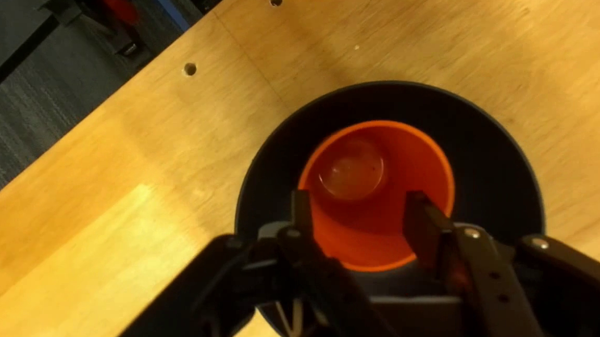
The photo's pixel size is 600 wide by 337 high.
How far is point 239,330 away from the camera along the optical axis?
0.379 feet

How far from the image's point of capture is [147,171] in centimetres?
30.1

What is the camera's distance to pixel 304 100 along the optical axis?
0.285 m

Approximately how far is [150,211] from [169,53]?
12.5cm

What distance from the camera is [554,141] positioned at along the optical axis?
27.2 cm

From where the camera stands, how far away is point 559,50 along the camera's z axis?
26.8 centimetres

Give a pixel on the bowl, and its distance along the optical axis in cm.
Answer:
(498,188), 23.0 cm

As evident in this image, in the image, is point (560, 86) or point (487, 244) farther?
point (560, 86)

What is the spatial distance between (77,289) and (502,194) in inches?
12.99

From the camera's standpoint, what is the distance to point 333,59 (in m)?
0.281

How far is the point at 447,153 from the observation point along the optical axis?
0.246 meters

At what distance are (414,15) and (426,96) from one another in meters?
0.092

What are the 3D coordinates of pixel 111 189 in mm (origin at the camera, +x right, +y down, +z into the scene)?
(-152, 17, 305)

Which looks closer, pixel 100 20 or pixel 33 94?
pixel 100 20

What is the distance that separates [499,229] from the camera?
0.236 m

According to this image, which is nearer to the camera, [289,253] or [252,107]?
[289,253]

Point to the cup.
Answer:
(373,230)

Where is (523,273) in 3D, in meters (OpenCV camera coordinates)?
(0.066, 0.031, 0.115)

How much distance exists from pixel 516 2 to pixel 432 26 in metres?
0.057
